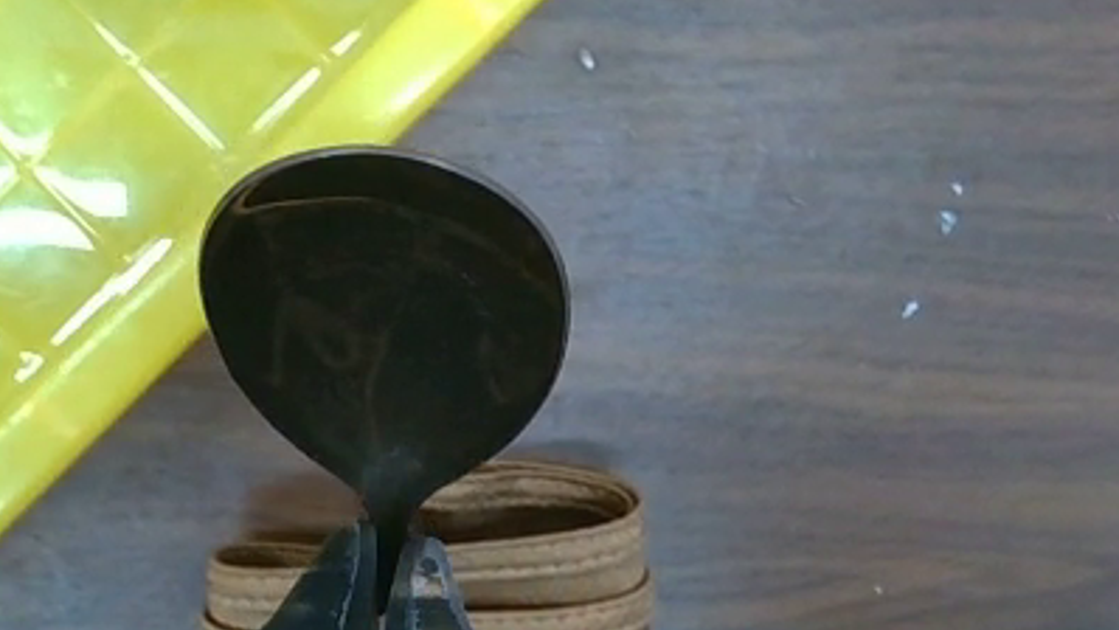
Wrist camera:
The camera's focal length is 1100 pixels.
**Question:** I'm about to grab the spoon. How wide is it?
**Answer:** 39 millimeters.

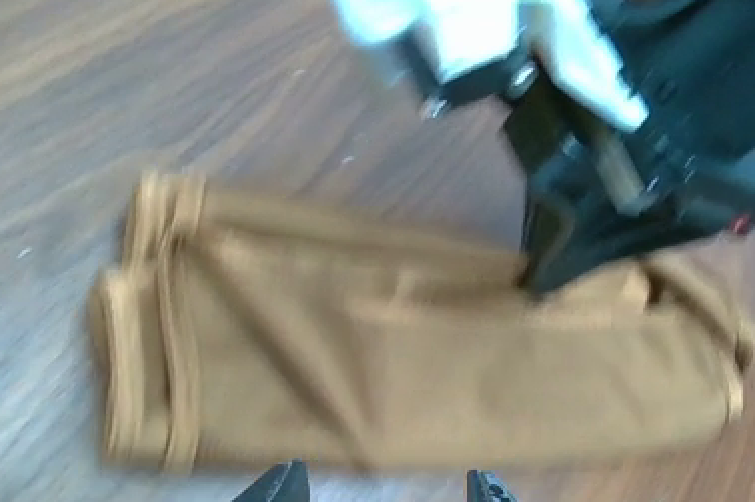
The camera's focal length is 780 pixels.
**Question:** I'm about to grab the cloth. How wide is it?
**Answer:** 88 millimeters.

